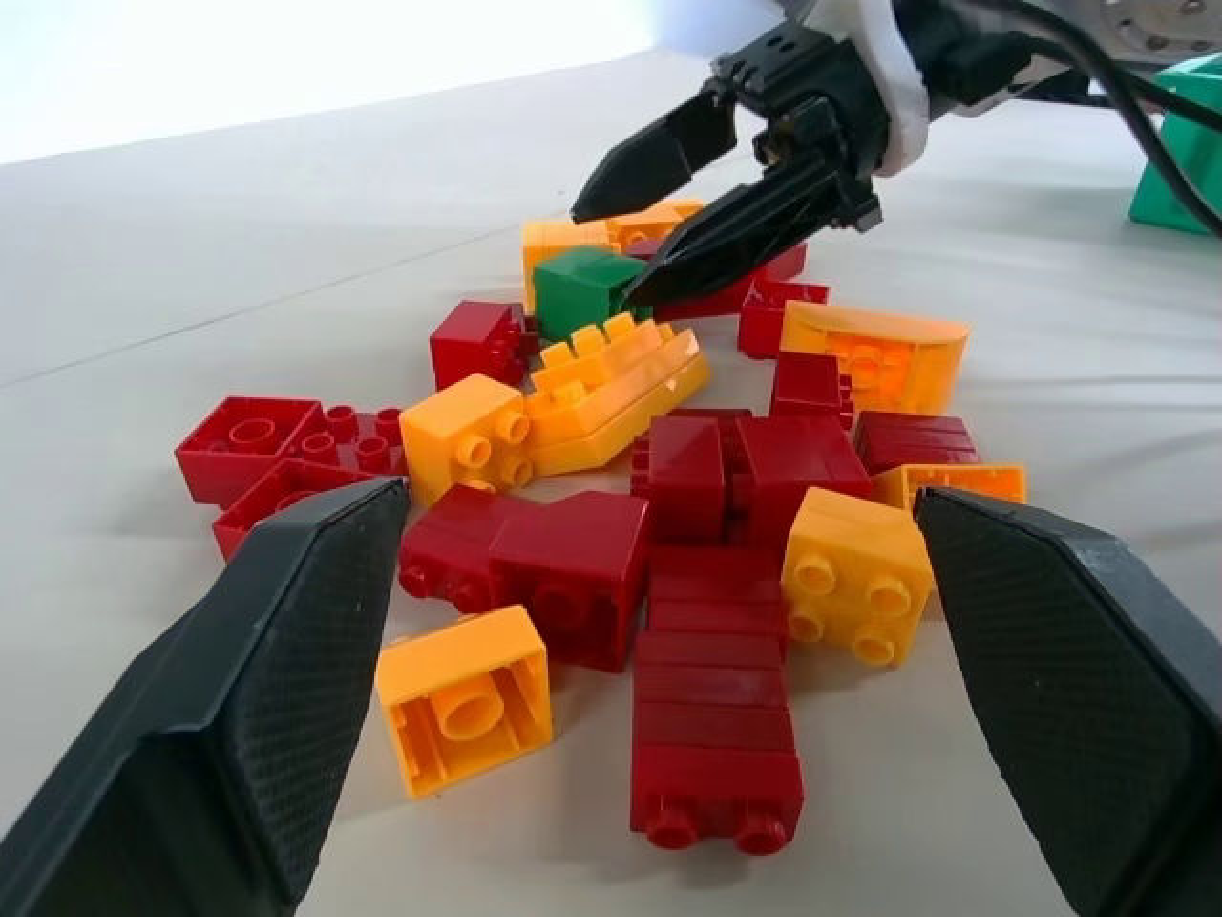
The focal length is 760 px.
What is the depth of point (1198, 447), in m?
0.251
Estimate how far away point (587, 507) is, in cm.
17.3
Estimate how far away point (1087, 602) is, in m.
0.069
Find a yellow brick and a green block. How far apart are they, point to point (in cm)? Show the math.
Yellow brick: pixel (860, 574), depth ≈ 15.9 cm
Green block: pixel (583, 281), depth ≈ 27.5 cm
Gap in the image plane ≈ 10.9 cm
Depth gap = 27.5 − 15.9 = 11.6 cm
Straight-line distance = √(gap in the image plane² + depth gap²) = √(10.9² + 11.6²) = 15.9 cm
